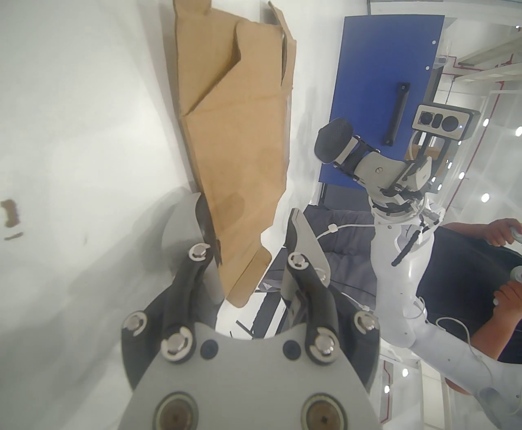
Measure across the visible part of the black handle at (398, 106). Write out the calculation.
Real size ≈ 13.6 cm
Opposite edges: (388, 145), (405, 82)
Apparent size = √((405 − 388)² + (145 − 82)²) = 65 px
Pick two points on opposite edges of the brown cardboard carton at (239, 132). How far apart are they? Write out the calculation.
Real size ≈ 22.2 cm
Opposite edges: (234, 15), (247, 299)
Apparent size = √((247 − 234)² + (299 − 15)²) = 284 px
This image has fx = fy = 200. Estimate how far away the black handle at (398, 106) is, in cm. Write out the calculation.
Depth = focal length × real size / apparent size = 200 × 13.6 / 65 = 41.8 cm
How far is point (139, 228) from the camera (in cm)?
8.9
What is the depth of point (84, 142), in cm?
6.2
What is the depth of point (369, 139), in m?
0.471
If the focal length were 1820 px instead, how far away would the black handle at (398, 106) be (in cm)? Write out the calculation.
Depth = focal length × real size / apparent size = 1820 × 13.6 / 65 = 380.8 cm
